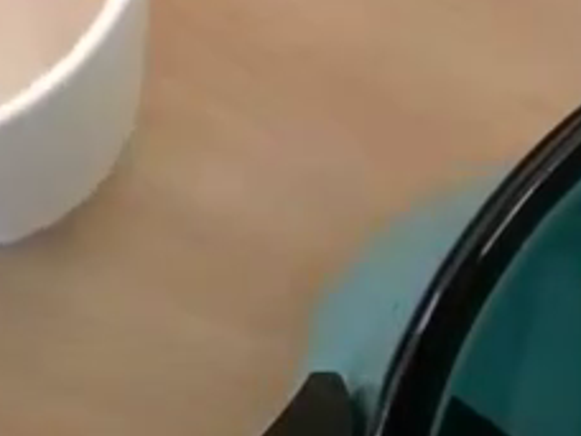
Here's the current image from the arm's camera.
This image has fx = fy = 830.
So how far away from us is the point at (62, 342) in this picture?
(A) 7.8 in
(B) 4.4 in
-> (A) 7.8 in
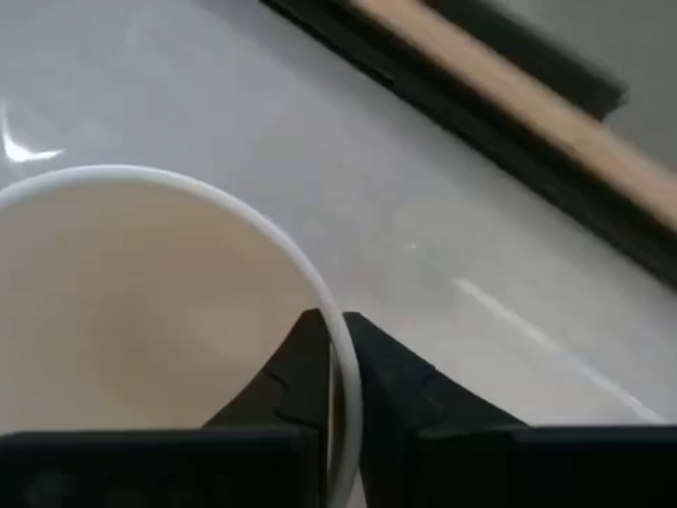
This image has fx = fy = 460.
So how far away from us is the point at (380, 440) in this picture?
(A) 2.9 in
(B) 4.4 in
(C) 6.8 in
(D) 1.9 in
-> (A) 2.9 in
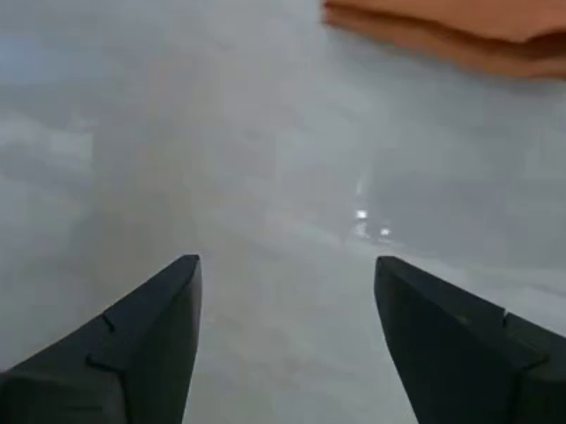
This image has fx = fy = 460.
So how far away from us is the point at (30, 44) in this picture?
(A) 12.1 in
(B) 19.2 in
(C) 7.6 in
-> (A) 12.1 in
